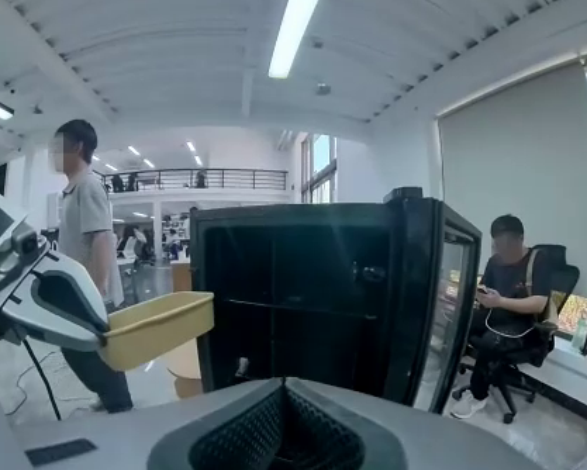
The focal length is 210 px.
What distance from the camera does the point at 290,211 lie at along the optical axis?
0.975 ft

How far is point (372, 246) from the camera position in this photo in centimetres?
30.0

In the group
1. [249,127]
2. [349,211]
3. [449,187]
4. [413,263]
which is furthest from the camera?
[249,127]

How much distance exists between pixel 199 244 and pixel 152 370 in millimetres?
1618

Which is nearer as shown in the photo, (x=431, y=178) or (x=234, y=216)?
(x=234, y=216)

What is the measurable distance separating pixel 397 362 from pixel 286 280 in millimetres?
211

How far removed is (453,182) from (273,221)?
250.4 cm

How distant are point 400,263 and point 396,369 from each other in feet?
0.437

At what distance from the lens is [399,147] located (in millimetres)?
2581

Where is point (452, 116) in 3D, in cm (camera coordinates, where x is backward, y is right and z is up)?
(-196.6, 171.5, 137.8)

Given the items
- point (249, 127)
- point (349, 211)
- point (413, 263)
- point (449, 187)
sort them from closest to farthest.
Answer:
point (413, 263) → point (349, 211) → point (449, 187) → point (249, 127)

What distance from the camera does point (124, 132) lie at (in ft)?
7.885

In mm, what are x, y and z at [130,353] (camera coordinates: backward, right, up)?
(-157, -165, -111)

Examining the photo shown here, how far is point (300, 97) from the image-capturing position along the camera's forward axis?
2599mm

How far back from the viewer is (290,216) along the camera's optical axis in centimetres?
29.8

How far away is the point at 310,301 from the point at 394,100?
3.172 m

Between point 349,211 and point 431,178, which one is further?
point 431,178

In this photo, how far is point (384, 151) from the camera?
111.78 inches

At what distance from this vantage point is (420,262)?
213mm

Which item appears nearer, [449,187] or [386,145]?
[449,187]

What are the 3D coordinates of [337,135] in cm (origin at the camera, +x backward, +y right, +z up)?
(-306.2, 63.1, 146.3)

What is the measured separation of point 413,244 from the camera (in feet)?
0.725

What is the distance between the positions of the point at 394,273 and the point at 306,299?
0.155m
